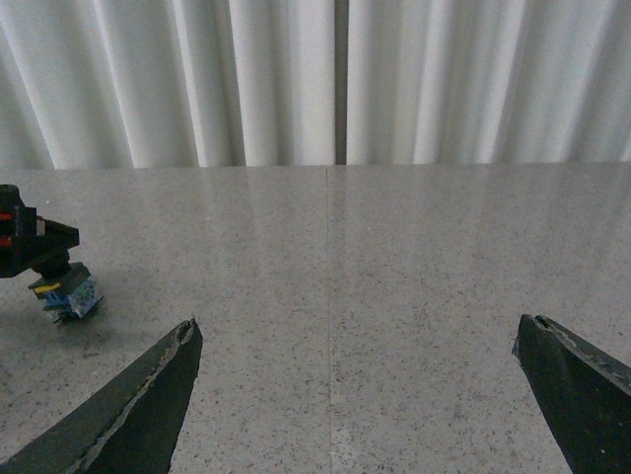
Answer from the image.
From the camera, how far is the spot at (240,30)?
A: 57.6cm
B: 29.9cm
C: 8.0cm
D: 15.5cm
A: 57.6cm
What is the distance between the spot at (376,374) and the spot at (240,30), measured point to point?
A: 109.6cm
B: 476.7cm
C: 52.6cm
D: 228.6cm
C: 52.6cm
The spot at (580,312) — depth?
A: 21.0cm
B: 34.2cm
B: 34.2cm
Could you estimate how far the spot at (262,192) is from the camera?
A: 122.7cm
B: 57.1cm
B: 57.1cm
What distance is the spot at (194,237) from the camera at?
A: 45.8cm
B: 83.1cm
A: 45.8cm
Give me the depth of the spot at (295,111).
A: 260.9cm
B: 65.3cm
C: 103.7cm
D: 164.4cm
B: 65.3cm
